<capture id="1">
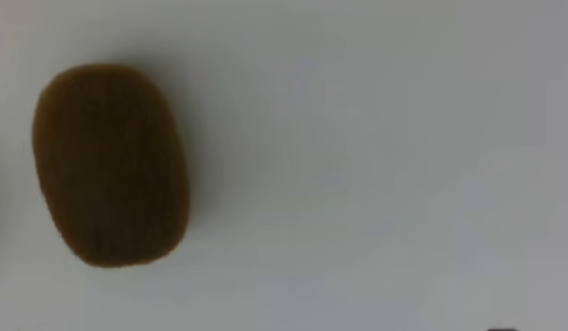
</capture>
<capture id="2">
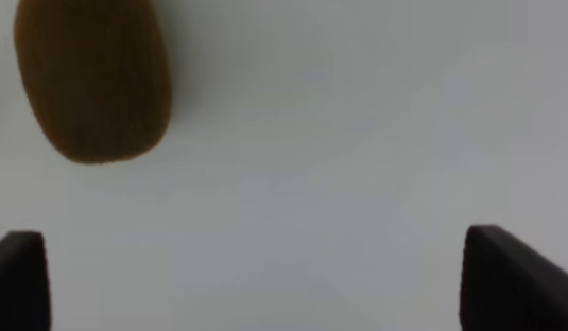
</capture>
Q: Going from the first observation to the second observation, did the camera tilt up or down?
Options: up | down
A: down
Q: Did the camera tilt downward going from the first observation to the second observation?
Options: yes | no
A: yes
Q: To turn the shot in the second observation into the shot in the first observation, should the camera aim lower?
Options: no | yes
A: no
